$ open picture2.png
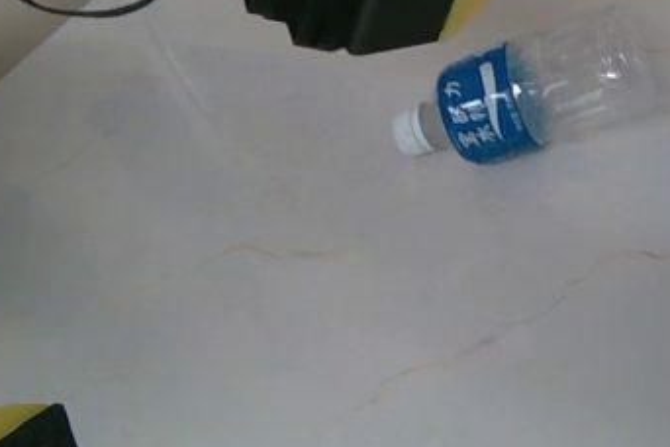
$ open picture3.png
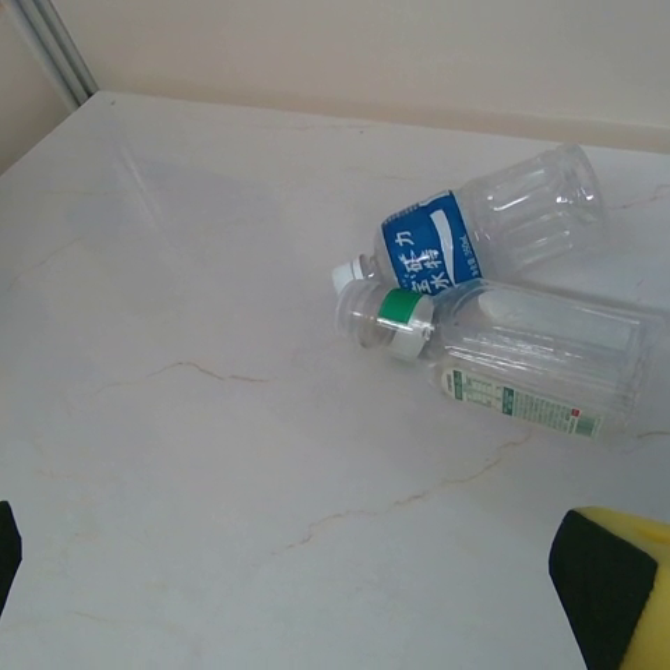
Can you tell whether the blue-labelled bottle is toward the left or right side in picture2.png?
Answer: right
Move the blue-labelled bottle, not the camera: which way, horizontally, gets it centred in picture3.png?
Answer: left
